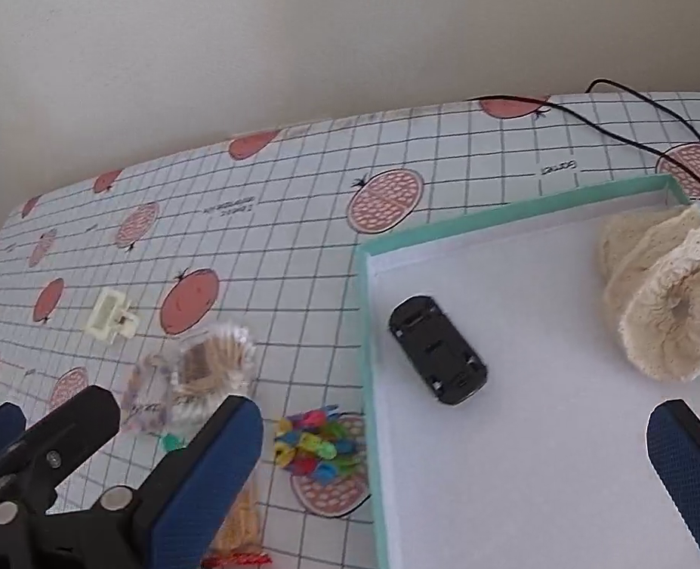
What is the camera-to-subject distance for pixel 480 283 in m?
0.300

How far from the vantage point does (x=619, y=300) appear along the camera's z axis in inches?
8.64

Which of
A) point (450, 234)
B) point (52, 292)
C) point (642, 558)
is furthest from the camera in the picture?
point (52, 292)

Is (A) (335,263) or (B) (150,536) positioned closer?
(B) (150,536)

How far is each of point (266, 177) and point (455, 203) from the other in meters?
0.209

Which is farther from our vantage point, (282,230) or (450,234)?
(282,230)

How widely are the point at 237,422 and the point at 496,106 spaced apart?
0.388 metres

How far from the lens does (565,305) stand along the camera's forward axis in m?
0.267

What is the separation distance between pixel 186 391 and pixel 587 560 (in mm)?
281

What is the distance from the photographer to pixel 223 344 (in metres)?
0.332

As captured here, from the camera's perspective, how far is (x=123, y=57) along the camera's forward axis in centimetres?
53.8

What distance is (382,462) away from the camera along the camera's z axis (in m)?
0.259

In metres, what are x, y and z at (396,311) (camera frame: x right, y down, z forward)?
(0.029, 0.017, 0.289)

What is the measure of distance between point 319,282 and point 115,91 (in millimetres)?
498

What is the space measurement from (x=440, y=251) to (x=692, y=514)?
0.263 m

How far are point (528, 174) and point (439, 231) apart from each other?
9.8cm

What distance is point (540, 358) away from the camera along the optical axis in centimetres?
25.8

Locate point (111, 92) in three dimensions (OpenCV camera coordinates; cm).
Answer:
(-37.8, -27.6, 59.7)

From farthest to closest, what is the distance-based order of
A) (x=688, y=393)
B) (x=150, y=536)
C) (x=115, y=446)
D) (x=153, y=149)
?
(x=153, y=149) > (x=115, y=446) > (x=688, y=393) > (x=150, y=536)

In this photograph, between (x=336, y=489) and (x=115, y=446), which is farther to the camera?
(x=115, y=446)

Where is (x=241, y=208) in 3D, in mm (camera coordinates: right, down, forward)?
(-110, -73, 452)

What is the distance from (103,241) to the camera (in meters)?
0.539

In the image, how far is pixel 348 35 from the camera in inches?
18.01
